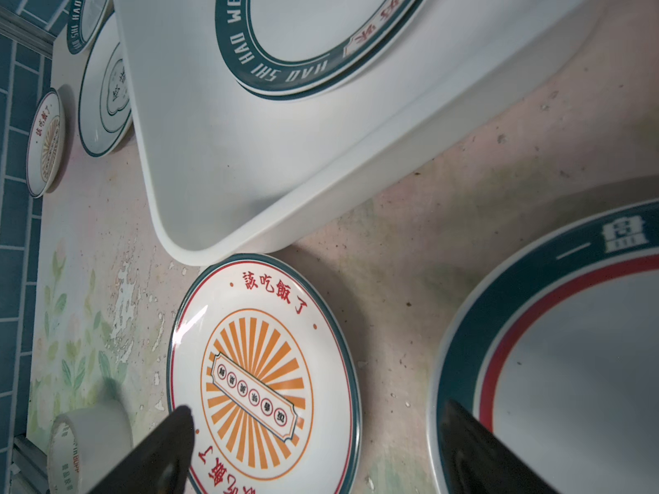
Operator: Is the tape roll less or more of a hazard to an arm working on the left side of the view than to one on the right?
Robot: more
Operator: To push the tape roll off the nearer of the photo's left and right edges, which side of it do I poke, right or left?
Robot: right
